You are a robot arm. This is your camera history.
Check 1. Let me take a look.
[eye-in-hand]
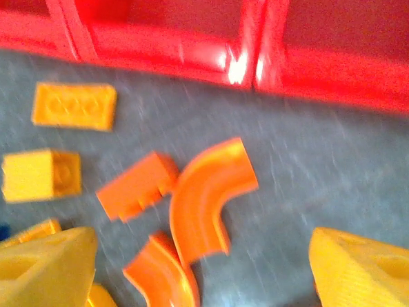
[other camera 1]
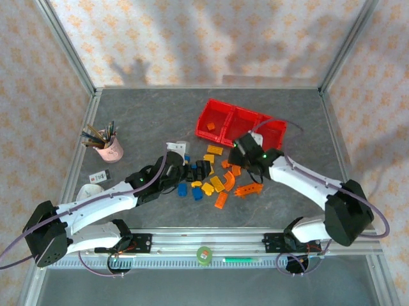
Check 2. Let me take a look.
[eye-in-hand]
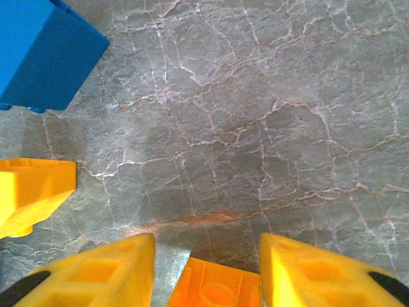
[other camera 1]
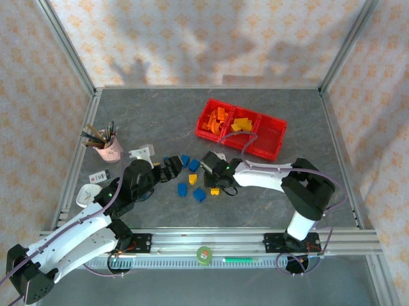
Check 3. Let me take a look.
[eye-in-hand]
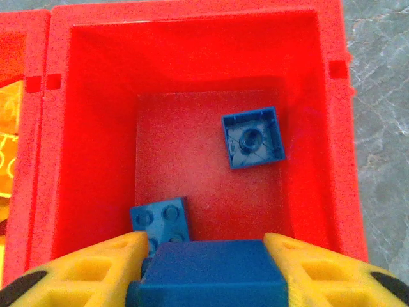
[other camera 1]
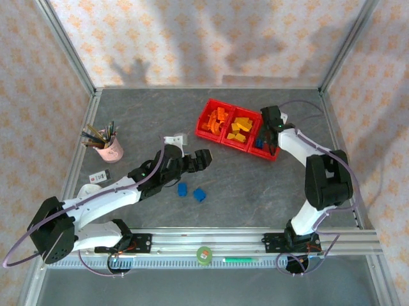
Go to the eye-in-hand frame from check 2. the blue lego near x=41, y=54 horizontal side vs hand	Left
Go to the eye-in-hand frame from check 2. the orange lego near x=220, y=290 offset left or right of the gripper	Right 0.4 centimeters
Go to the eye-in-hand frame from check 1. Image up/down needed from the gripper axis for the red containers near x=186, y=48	Up
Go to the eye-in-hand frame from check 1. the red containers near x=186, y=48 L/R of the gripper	Left
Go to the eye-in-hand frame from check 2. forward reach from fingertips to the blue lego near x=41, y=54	2.1 centimeters
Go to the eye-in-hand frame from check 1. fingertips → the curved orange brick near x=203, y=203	8.1 centimeters
